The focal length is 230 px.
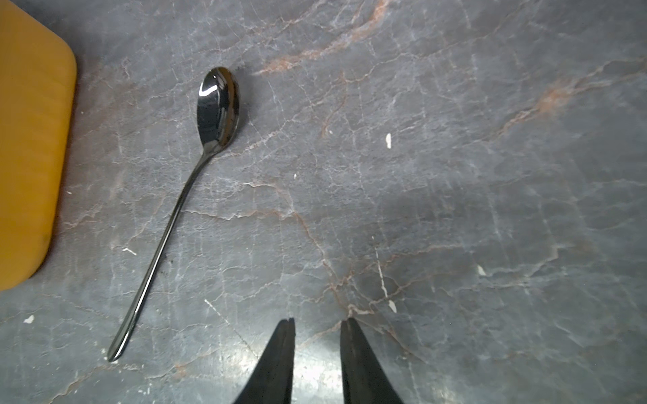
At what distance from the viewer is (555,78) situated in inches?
4.81

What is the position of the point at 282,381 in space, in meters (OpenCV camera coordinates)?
(-0.011, 0.050, 0.068)

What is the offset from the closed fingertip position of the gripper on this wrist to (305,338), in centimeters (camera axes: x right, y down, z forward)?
(-0.8, 2.6, 4.0)

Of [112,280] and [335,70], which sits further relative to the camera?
[112,280]

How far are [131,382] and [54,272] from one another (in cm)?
11.8

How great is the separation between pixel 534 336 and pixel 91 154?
1.106 ft

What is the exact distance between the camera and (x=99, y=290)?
0.589 feet

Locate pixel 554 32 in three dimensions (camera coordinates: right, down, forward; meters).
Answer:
(0.131, -0.087, 0.125)

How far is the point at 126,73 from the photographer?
0.21 meters

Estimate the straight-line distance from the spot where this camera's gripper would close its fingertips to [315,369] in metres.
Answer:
0.06

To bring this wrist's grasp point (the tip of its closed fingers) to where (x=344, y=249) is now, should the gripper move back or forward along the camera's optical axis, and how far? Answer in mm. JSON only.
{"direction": "forward", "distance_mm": 42}

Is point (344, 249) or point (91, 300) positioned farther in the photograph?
point (91, 300)

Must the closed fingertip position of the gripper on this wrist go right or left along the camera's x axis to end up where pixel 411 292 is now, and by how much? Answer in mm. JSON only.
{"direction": "right", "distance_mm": 51}

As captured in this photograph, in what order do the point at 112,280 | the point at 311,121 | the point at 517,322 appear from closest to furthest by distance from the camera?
the point at 517,322, the point at 311,121, the point at 112,280

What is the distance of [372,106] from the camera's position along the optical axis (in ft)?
0.48

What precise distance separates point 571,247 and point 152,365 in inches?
10.22

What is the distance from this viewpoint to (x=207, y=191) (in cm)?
16.7

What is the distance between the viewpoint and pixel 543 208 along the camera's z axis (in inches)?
4.55

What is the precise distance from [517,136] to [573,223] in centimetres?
4.8

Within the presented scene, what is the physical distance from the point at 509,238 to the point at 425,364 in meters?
0.07

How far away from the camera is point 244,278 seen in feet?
0.49

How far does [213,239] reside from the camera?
0.16 meters

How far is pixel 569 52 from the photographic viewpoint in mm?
122

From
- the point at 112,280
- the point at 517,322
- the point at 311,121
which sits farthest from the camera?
the point at 112,280

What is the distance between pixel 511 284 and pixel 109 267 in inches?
10.71

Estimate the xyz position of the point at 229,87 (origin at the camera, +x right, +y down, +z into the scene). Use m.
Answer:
(-0.059, -0.071, 0.152)
